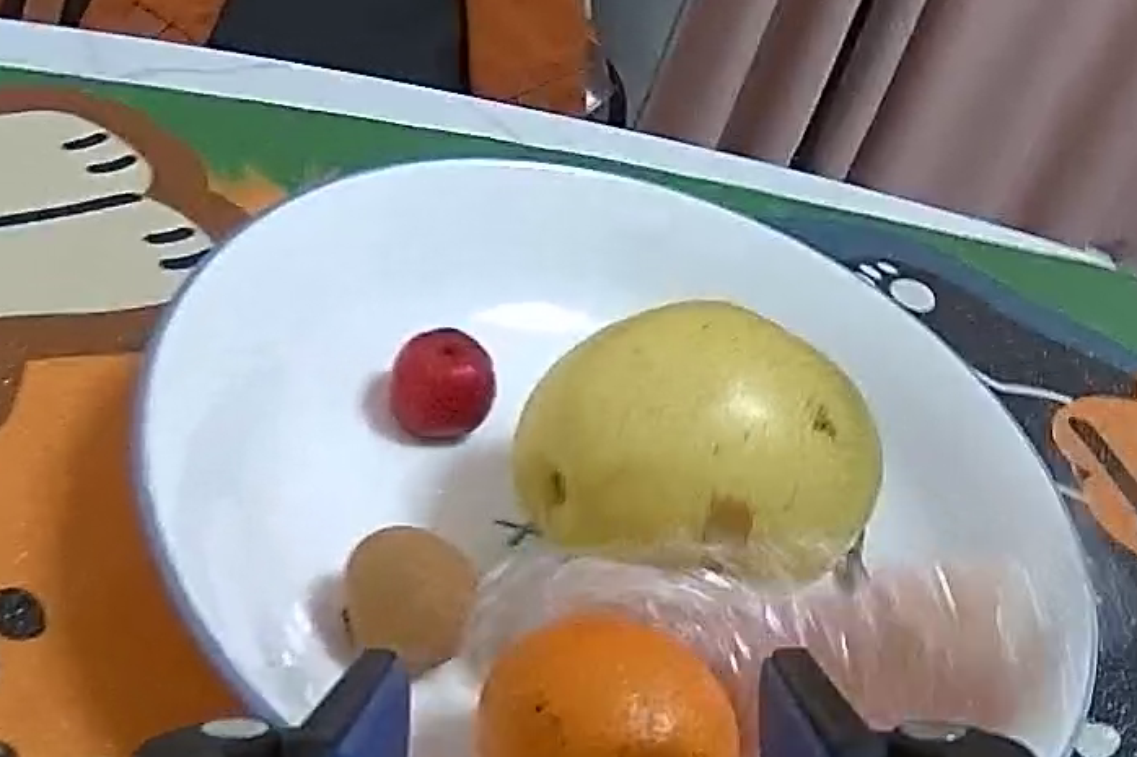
<question>From this photo, how wide is the small red fruit?</question>
<answer>Maybe 0.9 in.</answer>
<question>Can the hand, opened 4 in, get around the yellow pear at pixel 696,424?</question>
<answer>yes</answer>
<question>How far is the yellow pear at pixel 696,424 located from the small red fruit at pixel 442,371?</question>
<answer>The distance is about 2.7 in.</answer>
<question>Which has more distance from the camera: the small red fruit or the yellow pear at pixel 696,424?</question>
<answer>The small red fruit, by depth.</answer>
